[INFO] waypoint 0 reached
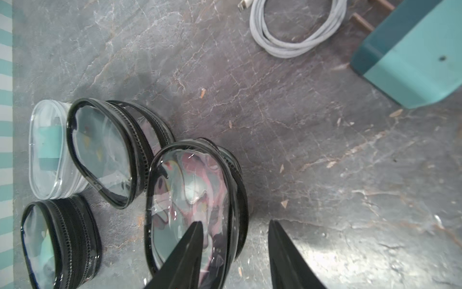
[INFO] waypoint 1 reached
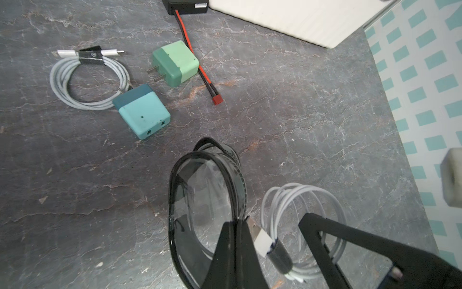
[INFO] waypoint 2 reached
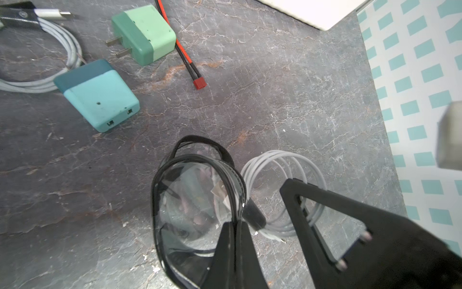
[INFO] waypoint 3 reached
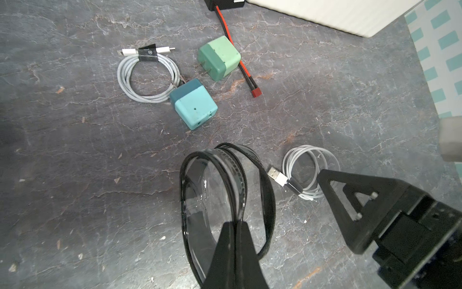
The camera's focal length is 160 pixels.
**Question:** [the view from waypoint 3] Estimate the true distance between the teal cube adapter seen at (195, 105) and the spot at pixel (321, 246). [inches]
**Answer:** 9.6in

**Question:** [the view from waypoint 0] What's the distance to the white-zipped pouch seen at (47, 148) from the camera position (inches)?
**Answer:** 6.9in

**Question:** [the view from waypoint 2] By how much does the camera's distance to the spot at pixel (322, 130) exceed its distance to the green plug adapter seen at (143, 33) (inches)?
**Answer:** 5.5in

